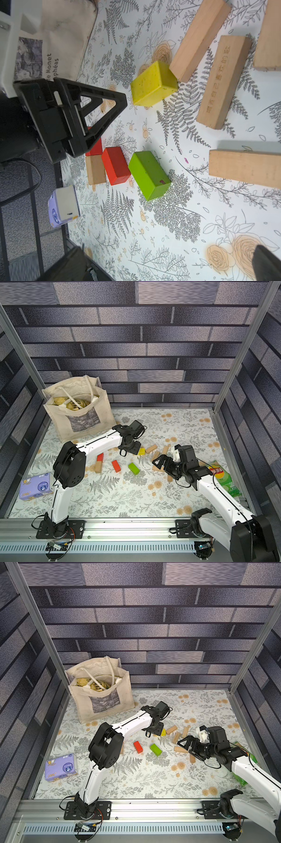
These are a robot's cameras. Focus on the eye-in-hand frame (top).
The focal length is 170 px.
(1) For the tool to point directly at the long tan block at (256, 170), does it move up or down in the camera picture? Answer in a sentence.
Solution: For the jaws to point directly at the long tan block at (256, 170), the camera frame direction is up.
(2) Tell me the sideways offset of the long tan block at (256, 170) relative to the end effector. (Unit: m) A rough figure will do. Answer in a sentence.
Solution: The lateral move that lines the hand up with the long tan block at (256, 170) is 0.08 m right.
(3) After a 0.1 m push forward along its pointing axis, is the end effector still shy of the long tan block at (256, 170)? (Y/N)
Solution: N
